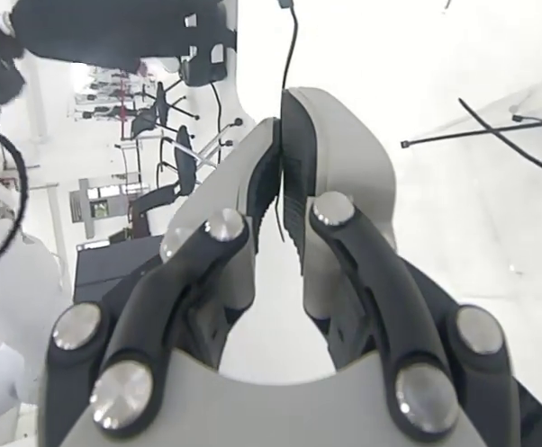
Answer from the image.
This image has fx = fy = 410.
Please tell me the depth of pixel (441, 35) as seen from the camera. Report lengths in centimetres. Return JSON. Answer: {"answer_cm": 24.3}
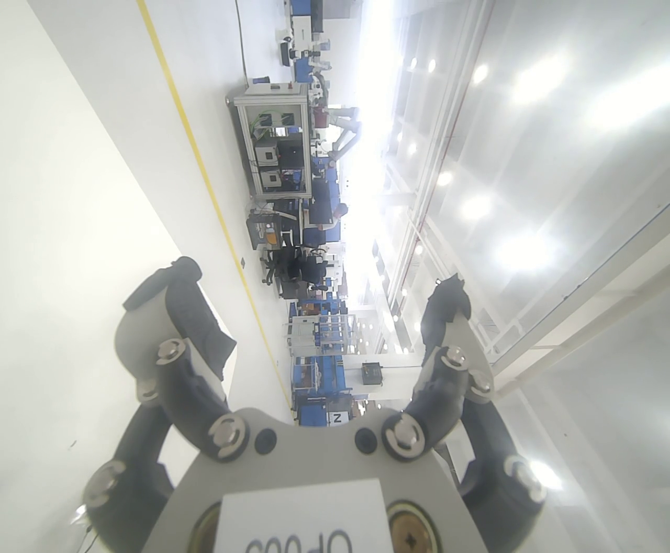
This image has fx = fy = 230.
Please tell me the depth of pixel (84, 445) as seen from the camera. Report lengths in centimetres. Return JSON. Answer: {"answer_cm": 32.8}
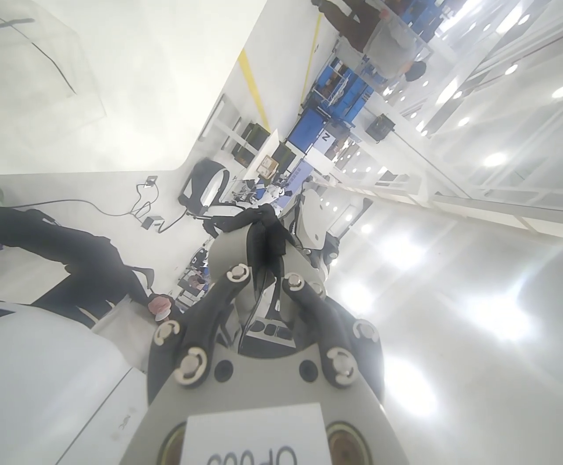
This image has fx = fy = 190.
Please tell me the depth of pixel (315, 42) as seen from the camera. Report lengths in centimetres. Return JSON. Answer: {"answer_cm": 305.6}
